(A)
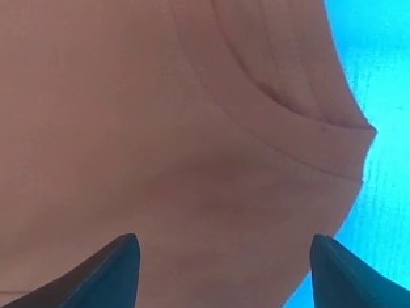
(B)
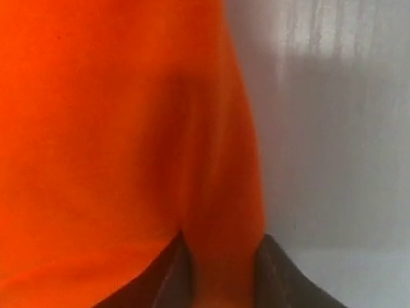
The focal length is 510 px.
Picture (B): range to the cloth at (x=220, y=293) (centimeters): 15
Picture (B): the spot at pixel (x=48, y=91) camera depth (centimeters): 14
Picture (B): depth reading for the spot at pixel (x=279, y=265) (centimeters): 11
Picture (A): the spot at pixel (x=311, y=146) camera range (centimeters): 22
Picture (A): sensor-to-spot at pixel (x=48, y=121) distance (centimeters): 24
